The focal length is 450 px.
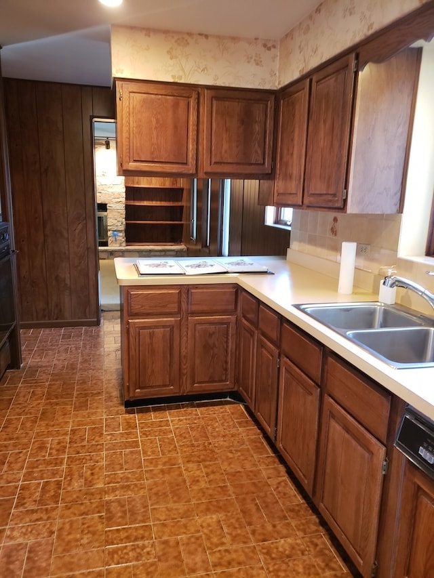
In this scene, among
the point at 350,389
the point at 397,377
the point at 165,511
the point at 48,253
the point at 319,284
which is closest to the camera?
the point at 397,377

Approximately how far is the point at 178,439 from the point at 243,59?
8.05ft

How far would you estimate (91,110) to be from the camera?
175 inches

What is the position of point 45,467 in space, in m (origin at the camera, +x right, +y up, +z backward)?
(-0.89, -0.93, -2.35)

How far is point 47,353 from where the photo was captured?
400 centimetres

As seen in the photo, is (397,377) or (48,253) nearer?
(397,377)

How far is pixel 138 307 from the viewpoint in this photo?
280 centimetres

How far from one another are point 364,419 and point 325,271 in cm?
154

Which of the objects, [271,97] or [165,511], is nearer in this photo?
[165,511]

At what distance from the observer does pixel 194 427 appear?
279cm

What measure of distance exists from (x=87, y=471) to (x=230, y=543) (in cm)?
86

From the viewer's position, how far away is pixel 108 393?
324 centimetres

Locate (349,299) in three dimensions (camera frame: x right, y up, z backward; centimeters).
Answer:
(68, -5, -234)

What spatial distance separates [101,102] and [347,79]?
9.67 ft

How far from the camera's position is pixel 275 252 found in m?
3.92

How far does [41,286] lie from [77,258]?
18.4 inches

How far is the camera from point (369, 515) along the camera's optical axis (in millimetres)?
1532

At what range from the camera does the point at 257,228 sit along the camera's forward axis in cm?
419

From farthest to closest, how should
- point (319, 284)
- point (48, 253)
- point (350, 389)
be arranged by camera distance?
point (48, 253), point (319, 284), point (350, 389)

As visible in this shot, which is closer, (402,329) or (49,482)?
(402,329)

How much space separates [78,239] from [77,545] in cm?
334

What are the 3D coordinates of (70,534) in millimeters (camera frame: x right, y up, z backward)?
(-611, -1027, -1896)

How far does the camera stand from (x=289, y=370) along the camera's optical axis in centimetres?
219
